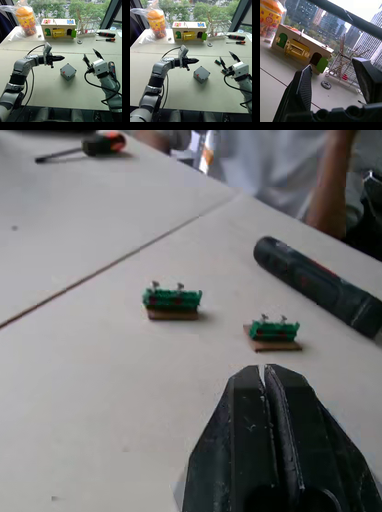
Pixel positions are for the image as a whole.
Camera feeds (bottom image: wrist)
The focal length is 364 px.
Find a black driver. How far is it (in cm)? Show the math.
Position in the image: (325, 299)
Edge pixels: (339, 319), (358, 288)
Size in the image = √((358 - 339)² + (319 - 288)²) = 36 px
True size ≈ 3.7 cm
Distance from the camera = focal length · true size / size in the image = 364 · 3.7 / 36 = 37.4 cm
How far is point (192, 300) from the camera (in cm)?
30.2
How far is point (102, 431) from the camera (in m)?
0.203
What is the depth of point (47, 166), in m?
0.427
